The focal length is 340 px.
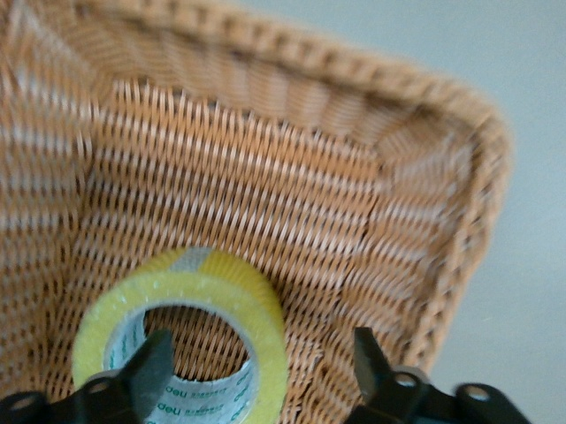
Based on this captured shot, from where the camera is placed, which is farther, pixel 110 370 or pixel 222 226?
pixel 222 226

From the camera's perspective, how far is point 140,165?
0.21m

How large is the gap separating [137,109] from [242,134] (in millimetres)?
63

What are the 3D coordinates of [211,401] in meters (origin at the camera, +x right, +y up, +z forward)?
(-0.044, -0.113, 0.204)

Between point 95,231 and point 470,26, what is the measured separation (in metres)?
0.26

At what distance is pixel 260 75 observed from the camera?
0.568ft

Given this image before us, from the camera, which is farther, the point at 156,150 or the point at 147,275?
the point at 156,150

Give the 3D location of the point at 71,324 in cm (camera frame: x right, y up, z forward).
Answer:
(-13.8, -7.2, 21.8)

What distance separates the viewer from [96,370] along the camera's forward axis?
0.17m

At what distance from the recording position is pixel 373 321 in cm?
19.4

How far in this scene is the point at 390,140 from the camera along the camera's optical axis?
195mm

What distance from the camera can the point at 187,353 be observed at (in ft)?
0.74

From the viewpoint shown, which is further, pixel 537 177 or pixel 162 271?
pixel 537 177

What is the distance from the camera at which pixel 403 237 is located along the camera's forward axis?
19.0cm

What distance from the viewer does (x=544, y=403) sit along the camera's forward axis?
24.2 cm

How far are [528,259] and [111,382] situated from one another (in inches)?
9.80

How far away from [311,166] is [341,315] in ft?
0.31

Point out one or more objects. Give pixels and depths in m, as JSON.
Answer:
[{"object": "tape", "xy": [259, 308], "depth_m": 0.167}, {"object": "basket", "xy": [266, 202], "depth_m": 0.213}]
